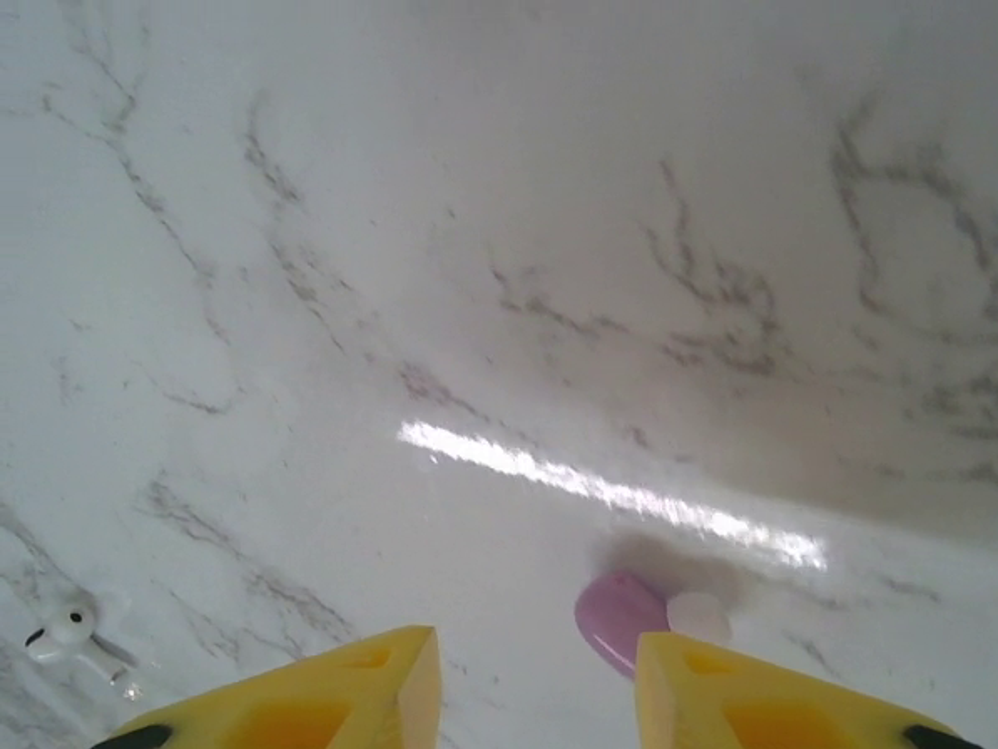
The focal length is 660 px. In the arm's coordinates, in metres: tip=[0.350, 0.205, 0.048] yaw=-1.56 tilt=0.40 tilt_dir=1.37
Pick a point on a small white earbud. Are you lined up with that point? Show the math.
Small white earbud: pixel (67, 632)
Spot straight below the gripper: (613, 529)
Error right in the image ≈ -0.179 m
Error up in the image ≈ -0.076 m
Image right, in the arm's axes = (cos(yaw), sin(yaw)) = (cos(-1.56), sin(-1.56)) = (0.011, -1.000)
Image up, in the arm's axes = (-sin(yaw), cos(yaw)) = (1.000, 0.011)
Move = error right · image right + error up · image up = -0.179 · (0.011, -1.000) + (-0.076) · (1.000, 0.011) = (-0.078, 0.178) m
Target = tip + move = (0.350, 0.205) + (-0.078, 0.178) = (0.272, 0.383) m
Distance to move = √((-0.078)² + 0.178²) = 0.194 m
Lined up (within 0.02 m)? 0.194 ≥ 0.02, so no
